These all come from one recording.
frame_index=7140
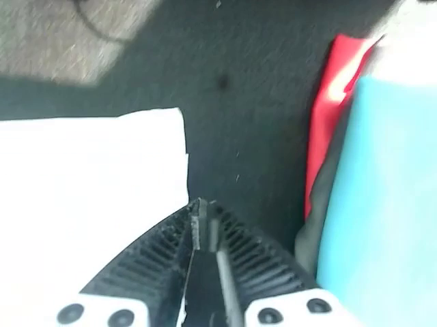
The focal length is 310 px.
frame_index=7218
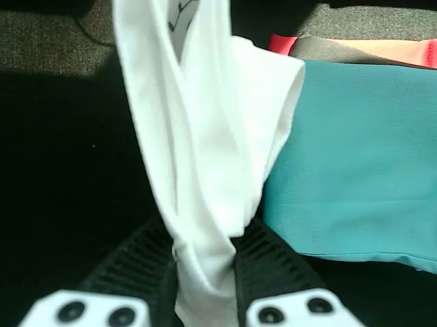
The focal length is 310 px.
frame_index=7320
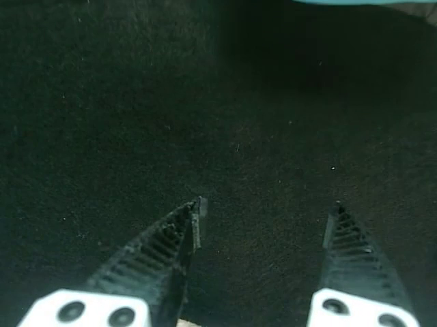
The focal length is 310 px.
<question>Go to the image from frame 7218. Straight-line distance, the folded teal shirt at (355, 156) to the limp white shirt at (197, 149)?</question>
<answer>approximately 5.8 in</answer>
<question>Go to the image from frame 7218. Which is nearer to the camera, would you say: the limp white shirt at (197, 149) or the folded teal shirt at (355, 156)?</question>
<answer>the limp white shirt</answer>
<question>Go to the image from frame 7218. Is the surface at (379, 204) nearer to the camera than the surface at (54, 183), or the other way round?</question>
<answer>the surface at (379, 204)</answer>
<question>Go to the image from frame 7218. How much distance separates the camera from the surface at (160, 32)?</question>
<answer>approximately 4.4 in</answer>
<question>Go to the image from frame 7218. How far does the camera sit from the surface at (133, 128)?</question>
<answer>approximately 11.2 in</answer>
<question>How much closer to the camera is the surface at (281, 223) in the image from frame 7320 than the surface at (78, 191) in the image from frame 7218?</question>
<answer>3.3 in</answer>
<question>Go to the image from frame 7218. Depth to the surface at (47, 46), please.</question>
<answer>approximately 11.2 in</answer>
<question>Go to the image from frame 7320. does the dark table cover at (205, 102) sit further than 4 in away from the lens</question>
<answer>yes</answer>
